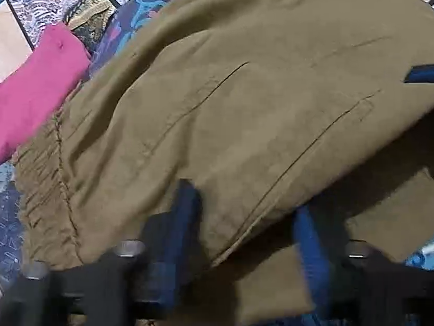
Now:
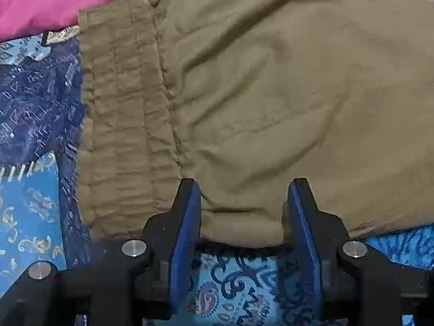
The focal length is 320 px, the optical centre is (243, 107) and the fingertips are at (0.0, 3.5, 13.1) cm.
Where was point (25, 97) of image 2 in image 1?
[16, 223]
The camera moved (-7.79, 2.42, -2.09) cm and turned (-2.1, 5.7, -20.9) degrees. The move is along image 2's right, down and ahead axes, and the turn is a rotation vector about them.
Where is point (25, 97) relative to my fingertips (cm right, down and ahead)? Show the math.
Match in image 1: (16, 223)
Lens distortion: too large to triangulate
Depth ≈ 25.1 cm
Right of the camera ≈ -20.7 cm
Down from the camera ≈ -1.0 cm
From the fingertips = (right, down, depth) - fingertips = (-20.7, -1.0, 25.1) - (0.0, 3.5, 13.1) = (-20.7, -4.5, 12.0) cm
Between the fingers? no
